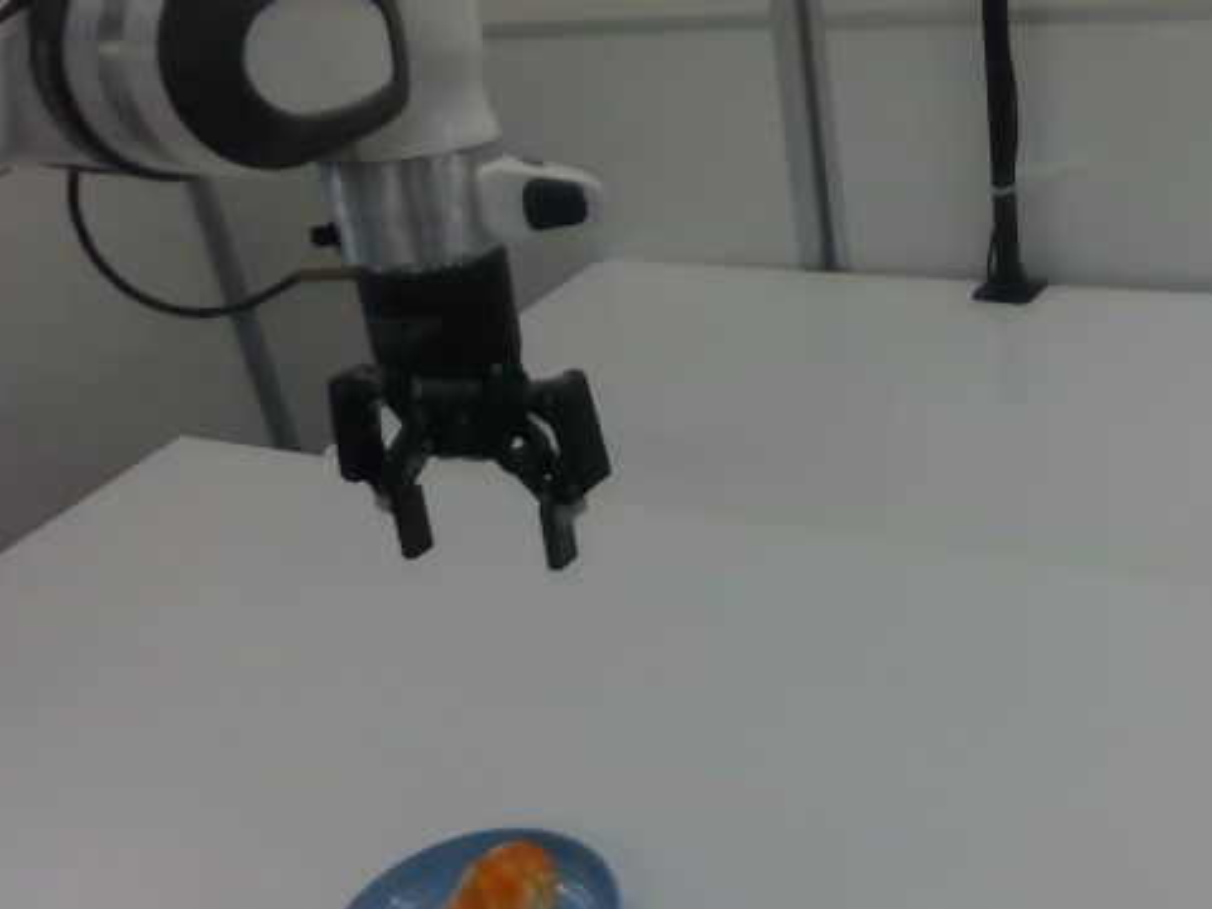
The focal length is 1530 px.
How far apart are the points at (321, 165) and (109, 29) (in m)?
0.12
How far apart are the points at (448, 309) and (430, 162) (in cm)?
7.0
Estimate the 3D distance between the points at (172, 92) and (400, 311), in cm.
15.5
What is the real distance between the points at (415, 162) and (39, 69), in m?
0.16
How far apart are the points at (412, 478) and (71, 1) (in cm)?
28.5
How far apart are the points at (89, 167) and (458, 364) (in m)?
0.19
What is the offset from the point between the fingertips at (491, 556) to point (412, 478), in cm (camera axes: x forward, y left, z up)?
0.4, 4.4, 4.3
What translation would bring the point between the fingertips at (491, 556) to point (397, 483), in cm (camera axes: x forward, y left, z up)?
-1.4, 4.8, 3.9
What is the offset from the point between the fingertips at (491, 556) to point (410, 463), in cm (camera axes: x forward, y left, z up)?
-2.3, 3.8, 4.9
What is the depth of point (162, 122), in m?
0.63
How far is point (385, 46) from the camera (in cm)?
66.1
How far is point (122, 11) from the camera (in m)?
0.62
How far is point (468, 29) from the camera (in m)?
0.71
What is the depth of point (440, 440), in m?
0.80
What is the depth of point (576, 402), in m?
0.78
